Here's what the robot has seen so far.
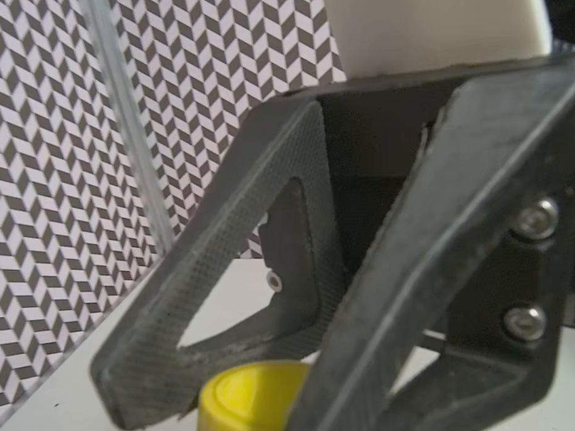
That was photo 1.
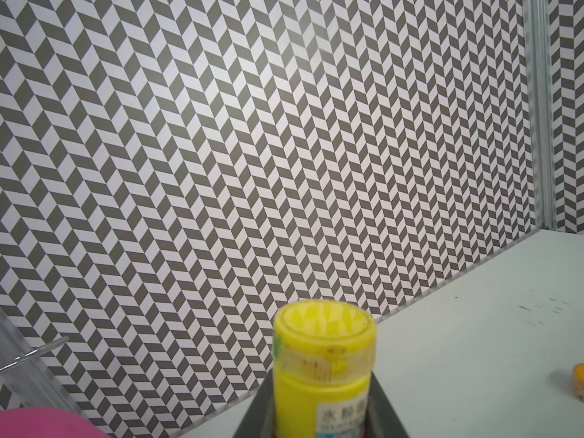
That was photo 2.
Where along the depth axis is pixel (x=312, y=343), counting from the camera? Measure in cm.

7.1 centimeters

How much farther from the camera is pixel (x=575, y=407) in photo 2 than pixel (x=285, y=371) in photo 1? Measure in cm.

18.4 centimeters

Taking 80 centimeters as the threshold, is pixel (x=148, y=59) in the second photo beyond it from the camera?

No

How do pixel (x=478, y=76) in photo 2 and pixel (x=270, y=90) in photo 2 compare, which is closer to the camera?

Pixel (x=270, y=90) in photo 2

